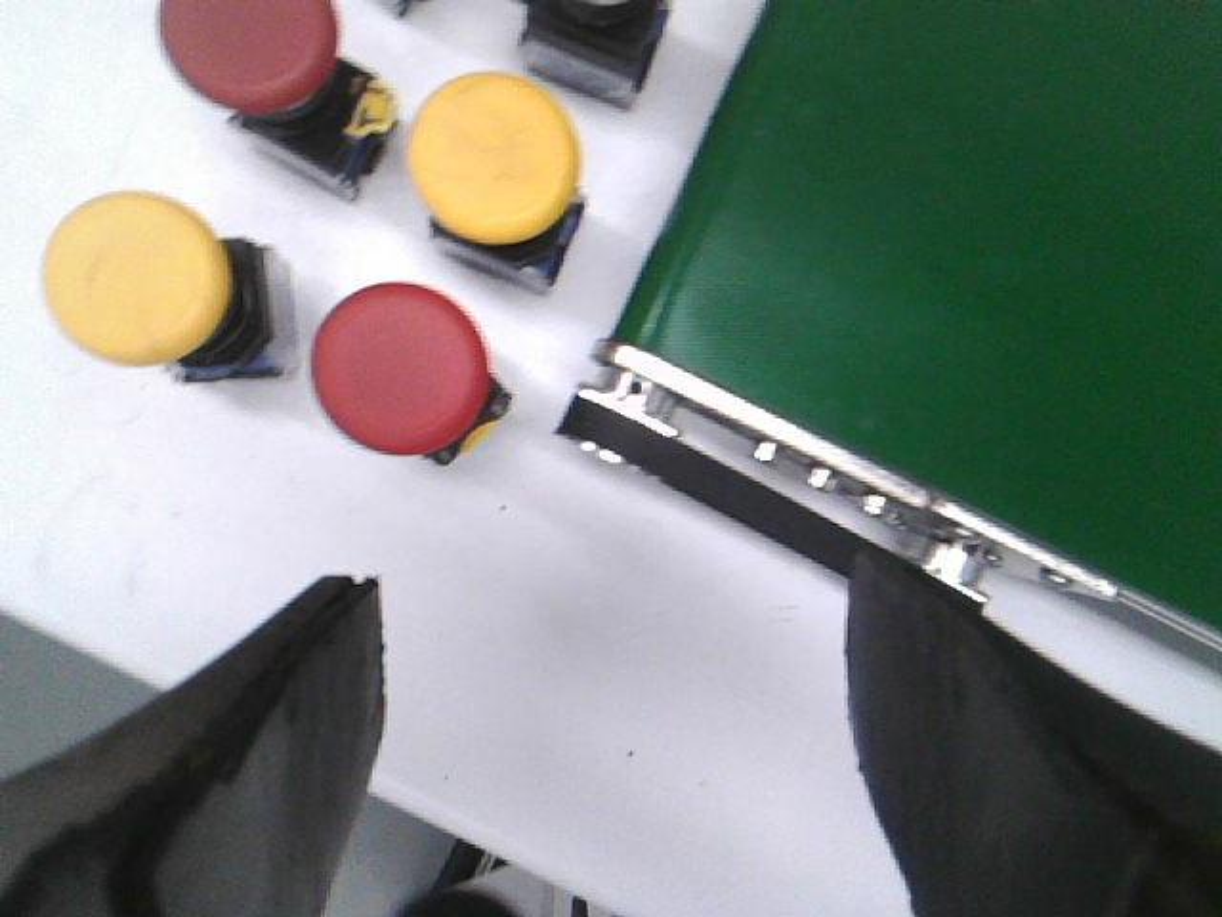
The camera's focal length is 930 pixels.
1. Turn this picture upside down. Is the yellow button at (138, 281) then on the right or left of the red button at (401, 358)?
right
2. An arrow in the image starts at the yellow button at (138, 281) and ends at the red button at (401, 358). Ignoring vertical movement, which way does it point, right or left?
right
